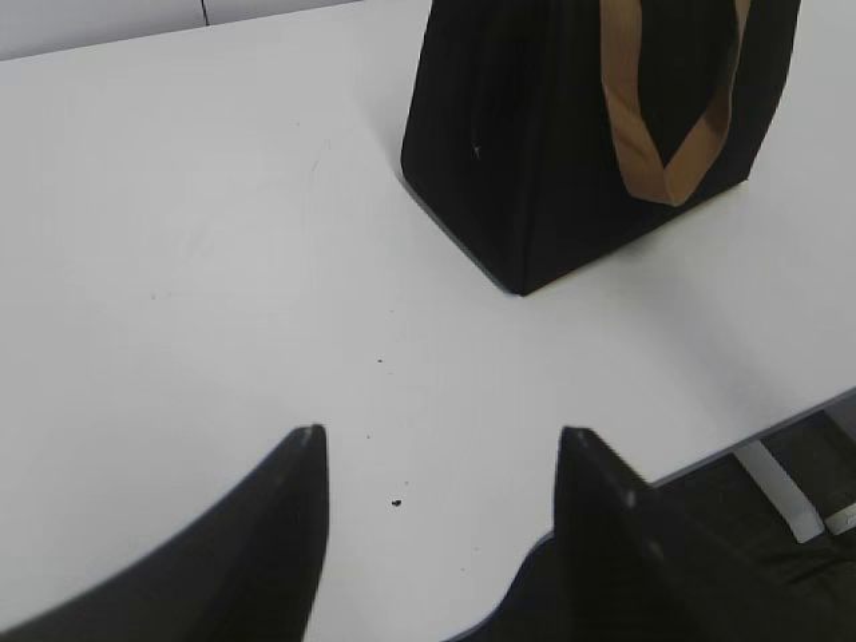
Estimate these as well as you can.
From the wrist camera, does the bag seen at (571, 123) show up left or right of the gripper?
a) left
b) right
b) right
Along the approach direction, how far is the bag seen at (571, 123) past the fingertips?
a) 22.9 inches
b) 15.2 inches
c) 10.0 inches
d) 34.6 inches
c) 10.0 inches
Which way, up or down in the wrist camera picture, should the jaws move so they point straight at the bag seen at (571, 123)?
a) down
b) up
b) up
